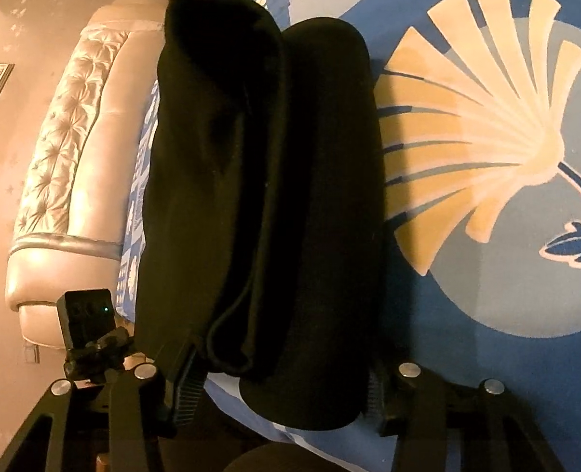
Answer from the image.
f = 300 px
**In this image, is the point at 403,299 over 2 in away from the camera?**
Yes

**Depth to the point at 128,244, please. I need it in inches.**
36.8

**Would the point at 414,284 be more than 7 in from the camera in this shot?**
No

**Calculate the distance from the point at 128,244 to the point at 412,15. I need it in inches.**
41.3

**Estimate depth: the point at 175,73. I need it in inches.**
4.0

**Give me the range from the camera to the point at 466,221. I need it in inches.**
3.4

**What depth would a depth sensor at the camera report for the point at 412,15 (inches)?**
4.1

**Where along the depth axis is the point at 434,255, counting from the camera (inches)?**
3.7

